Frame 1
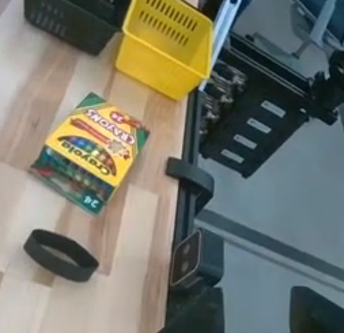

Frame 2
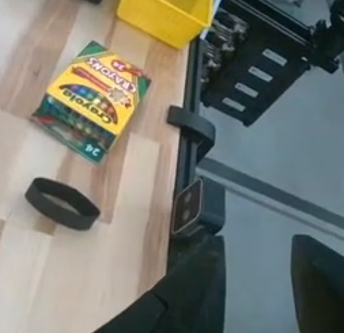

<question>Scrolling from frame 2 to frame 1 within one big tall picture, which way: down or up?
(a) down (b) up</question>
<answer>(b)</answer>
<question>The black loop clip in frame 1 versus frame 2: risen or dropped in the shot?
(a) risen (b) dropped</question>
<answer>(b)</answer>
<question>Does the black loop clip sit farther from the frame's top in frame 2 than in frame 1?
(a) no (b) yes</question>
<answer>(a)</answer>
